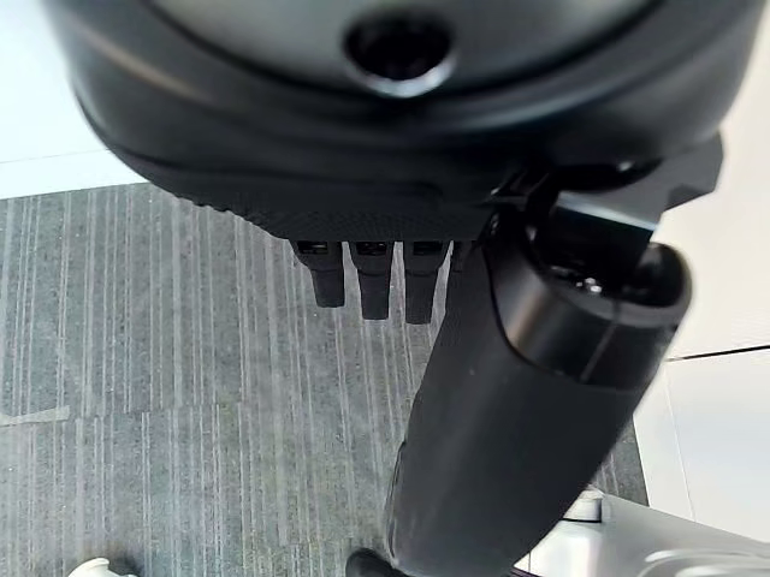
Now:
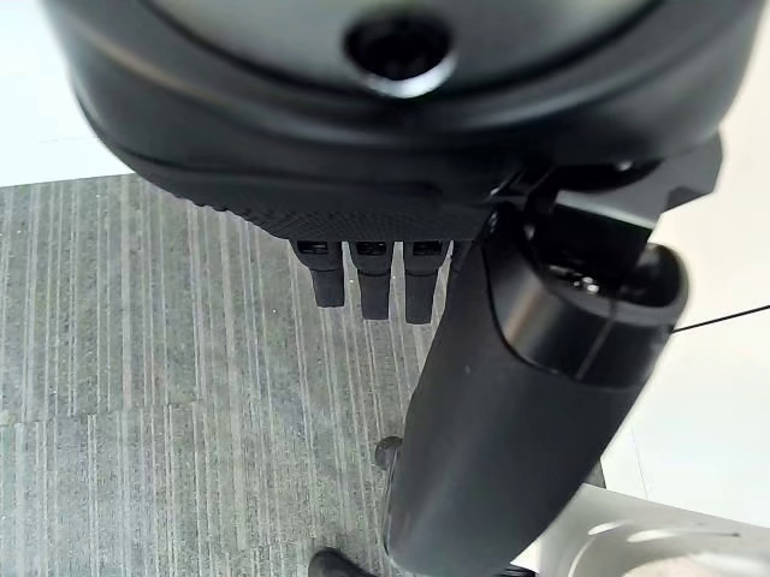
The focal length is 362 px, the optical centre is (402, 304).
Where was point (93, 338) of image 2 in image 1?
[146, 339]
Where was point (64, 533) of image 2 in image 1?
[119, 523]
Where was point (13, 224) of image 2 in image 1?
[72, 227]
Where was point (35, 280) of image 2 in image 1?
[93, 283]
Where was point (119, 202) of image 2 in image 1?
[170, 207]
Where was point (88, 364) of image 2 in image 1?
[142, 364]
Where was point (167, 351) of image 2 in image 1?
[215, 353]
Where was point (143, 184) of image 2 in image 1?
hidden
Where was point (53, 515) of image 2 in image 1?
[110, 505]
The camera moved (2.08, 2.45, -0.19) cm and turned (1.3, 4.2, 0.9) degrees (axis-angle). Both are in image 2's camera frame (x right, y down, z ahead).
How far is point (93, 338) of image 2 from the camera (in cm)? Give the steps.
In image 1: (146, 339)
Lens distortion: small
Without the rotation = (146, 339) rotated by (-1.3, -4.2, -0.9) degrees = (104, 354)
Shift in y = 354 - 338 = 16 px
Pixels from centre = 354 - 304 = 50 px
Depth = (focal length * move down - pixels from centre * move ahead) / shift = (362 * 2.45 - 50 * (-0.19)) / 16 = (886.9 - (-9.5)) / 16 = 896.4 / 16 = 56.0 cm
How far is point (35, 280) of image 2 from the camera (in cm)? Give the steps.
In image 1: (93, 283)
Lens distortion: small
Without the rotation = (93, 283) rotated by (-1.3, -4.2, -0.9) degrees = (44, 295)
Shift in y = 295 - 280 = 15 px
Pixels from centre = 295 - 304 = -9 px
Depth = (focal length * move down - pixels from centre * move ahead) / shift = (362 * 2.45 - (-9) * (-0.19)) / 15 = (886.9 - 1.71) / 15 = 885.19 / 15 = 59.0 cm
